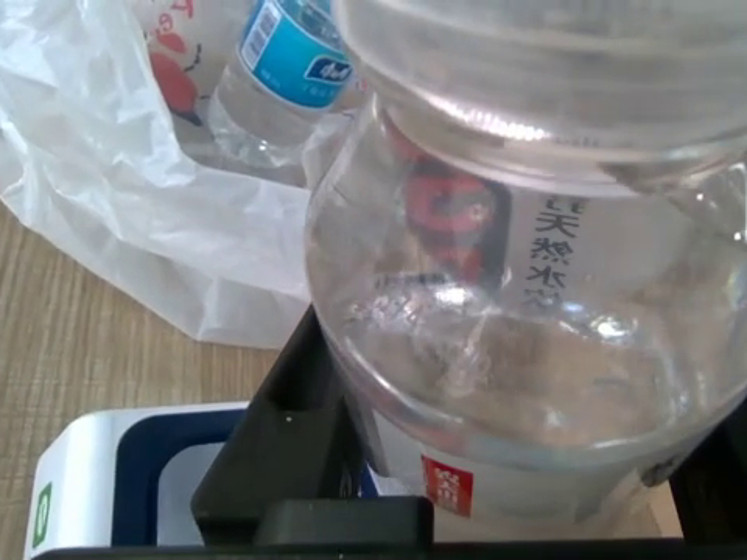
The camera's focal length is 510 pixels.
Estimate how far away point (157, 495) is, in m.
0.153
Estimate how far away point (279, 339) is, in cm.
25.2
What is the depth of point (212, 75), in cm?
31.4
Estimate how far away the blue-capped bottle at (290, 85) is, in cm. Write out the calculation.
True span ≈ 5.9 cm
Endpoints: (230, 57), (331, 105)
Span in pixels = √((331 − 230)² + (105 − 57)²) = 112 px
Depth = focal length × true span ÷ span in pixels = 510 × 5.9 ÷ 112 = 26.9 cm
